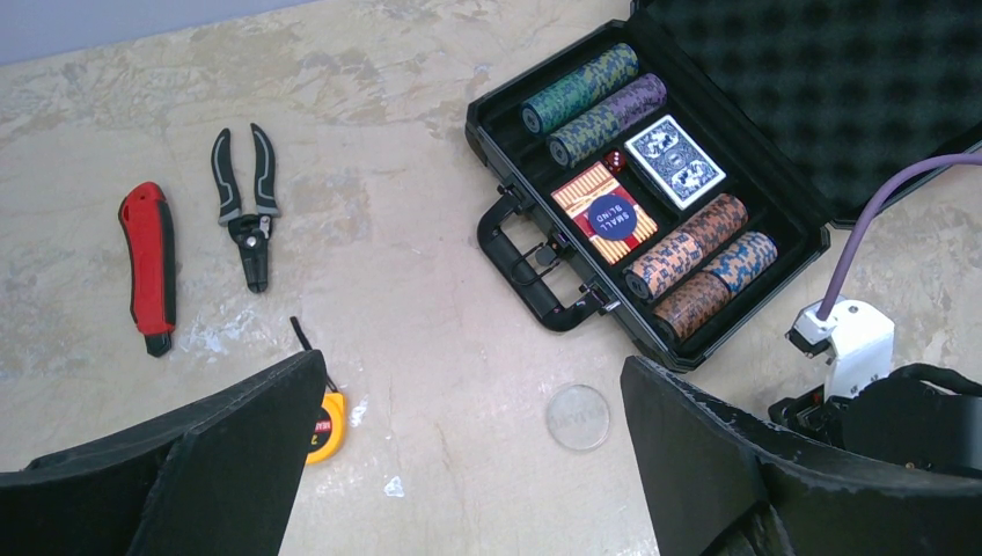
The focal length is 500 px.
Operator: Is the red-handled knife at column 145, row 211 positioned less than 0.2 m from the arm's fingertips?
Robot: Nope.
Operator: Is the yellow tape measure at column 332, row 437 still farther away than 0.06 m along the line the tool tip is pointing?
Robot: Yep.
Operator: How far must the arm move sideways so the gripper is aligned with the yellow tape measure at column 332, row 437 (metres)?
Robot: left 0.129
